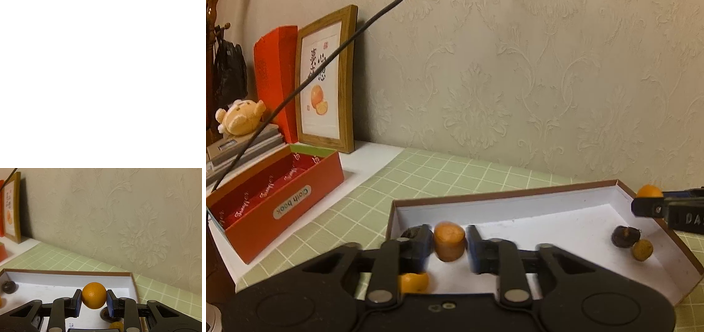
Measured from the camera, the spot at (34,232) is 0.594 m away.
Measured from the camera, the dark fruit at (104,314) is 0.206 m away.
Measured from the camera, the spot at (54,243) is 0.529 m away.
